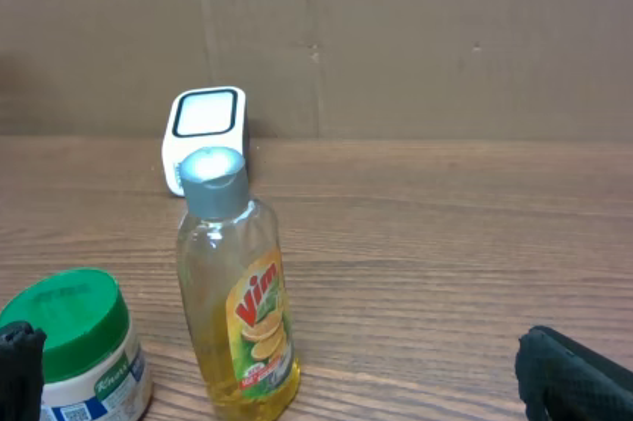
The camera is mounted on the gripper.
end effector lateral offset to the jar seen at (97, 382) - 10.4 centimeters left
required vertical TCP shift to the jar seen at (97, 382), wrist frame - 13.5 centimeters down
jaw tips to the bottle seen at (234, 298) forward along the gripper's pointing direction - 11.3 centimeters
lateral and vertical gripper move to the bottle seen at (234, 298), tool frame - 2.8 centimeters left / 8.0 centimeters down
